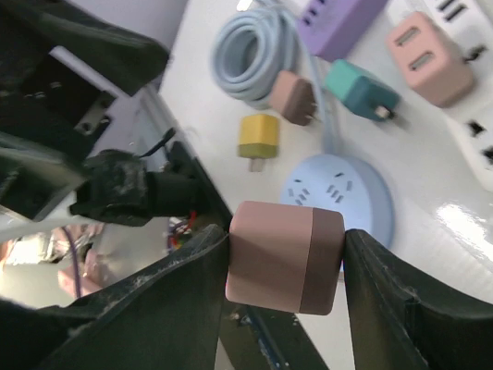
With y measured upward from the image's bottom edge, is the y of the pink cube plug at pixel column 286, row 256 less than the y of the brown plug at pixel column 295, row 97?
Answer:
yes
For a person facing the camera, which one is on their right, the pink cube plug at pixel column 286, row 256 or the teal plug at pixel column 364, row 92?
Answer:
the pink cube plug
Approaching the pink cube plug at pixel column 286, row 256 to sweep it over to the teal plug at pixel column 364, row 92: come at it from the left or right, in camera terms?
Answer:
left
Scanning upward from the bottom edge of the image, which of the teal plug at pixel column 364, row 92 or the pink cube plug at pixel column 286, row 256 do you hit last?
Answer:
the teal plug
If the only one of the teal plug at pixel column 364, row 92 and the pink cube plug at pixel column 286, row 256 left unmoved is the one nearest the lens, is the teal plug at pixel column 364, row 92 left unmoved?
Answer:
no
